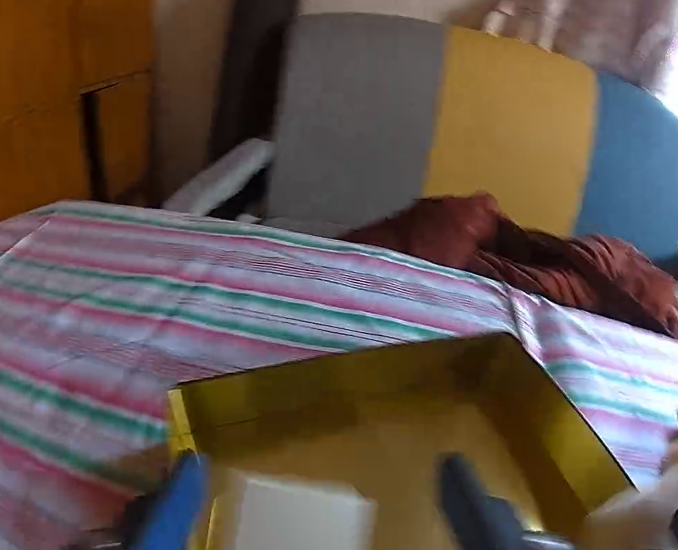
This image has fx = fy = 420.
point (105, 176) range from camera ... 103.6 centimeters
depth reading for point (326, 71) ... 93.1 centimeters
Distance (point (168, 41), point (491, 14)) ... 96.1 centimeters
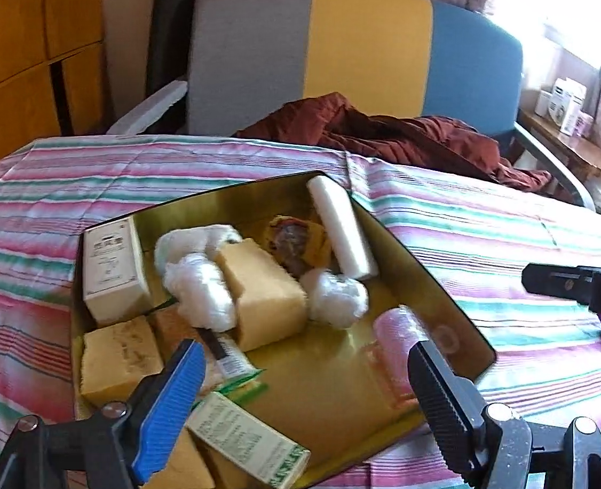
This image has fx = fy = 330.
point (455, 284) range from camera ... 32.5 centimeters
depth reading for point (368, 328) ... 27.6 centimeters
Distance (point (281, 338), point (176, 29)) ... 110.8 centimeters
